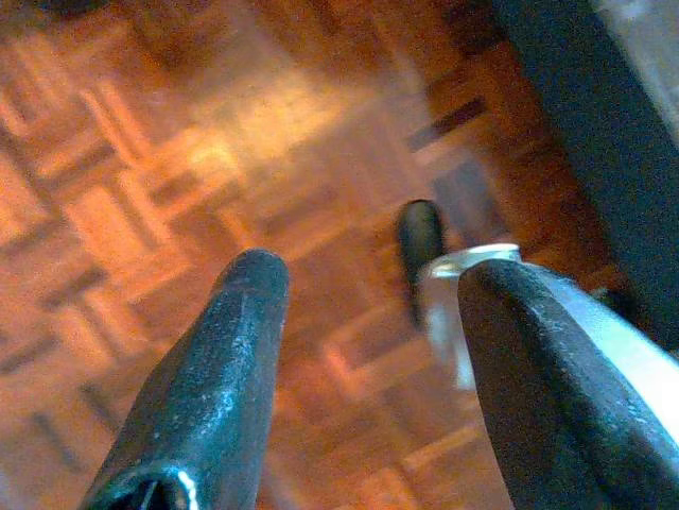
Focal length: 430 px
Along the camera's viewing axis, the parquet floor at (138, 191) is 64.5 centimeters out.
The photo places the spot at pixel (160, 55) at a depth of 61.9 centimeters.
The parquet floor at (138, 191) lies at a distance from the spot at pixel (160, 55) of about 20.1 centimeters.
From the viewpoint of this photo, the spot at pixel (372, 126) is 62.6 centimeters away.
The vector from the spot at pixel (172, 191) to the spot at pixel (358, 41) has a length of 35.1 centimeters.
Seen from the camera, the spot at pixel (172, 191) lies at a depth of 64.4 centimeters.
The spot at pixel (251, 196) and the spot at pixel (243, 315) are 59.1 centimeters apart.
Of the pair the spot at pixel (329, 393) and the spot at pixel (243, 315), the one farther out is the spot at pixel (329, 393).
